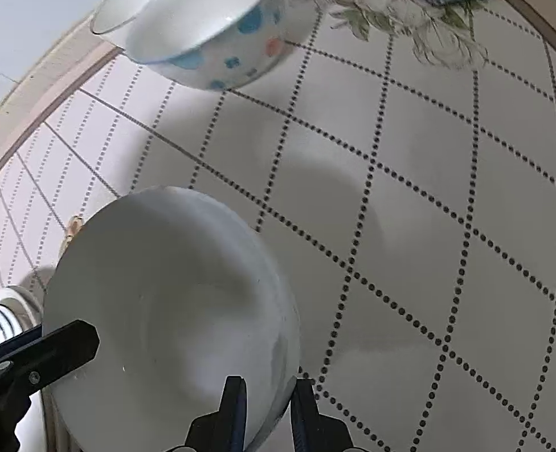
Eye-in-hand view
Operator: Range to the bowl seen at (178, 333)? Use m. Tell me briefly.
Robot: It's about 0.161m away.
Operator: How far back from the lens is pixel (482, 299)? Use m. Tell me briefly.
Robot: 0.146m, roughly.
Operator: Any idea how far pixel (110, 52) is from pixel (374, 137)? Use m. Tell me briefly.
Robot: Somewhere around 0.311m.
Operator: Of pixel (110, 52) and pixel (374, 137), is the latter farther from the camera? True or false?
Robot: False
